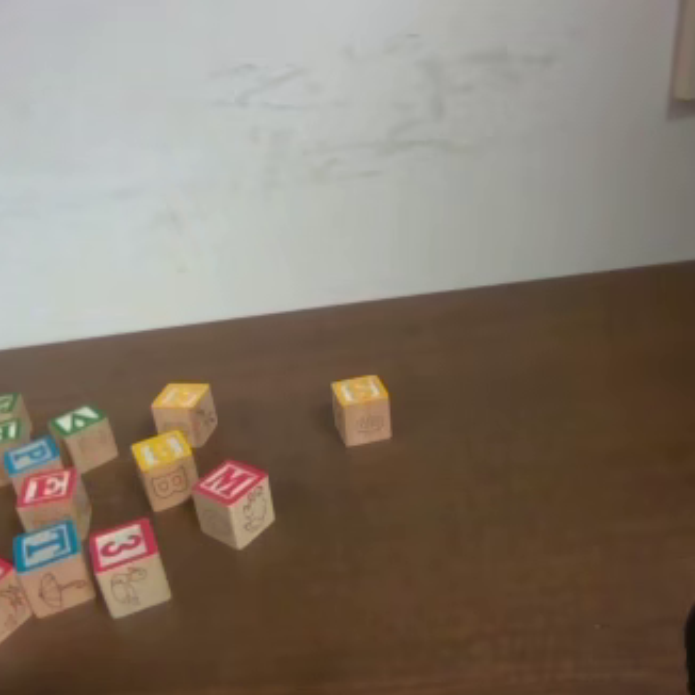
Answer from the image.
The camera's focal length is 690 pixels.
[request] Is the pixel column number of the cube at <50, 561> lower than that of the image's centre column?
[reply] yes
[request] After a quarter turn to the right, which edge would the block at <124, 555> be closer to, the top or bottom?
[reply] top
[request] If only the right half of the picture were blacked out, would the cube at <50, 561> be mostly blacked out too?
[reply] no
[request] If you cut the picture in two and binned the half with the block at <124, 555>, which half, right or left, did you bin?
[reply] left
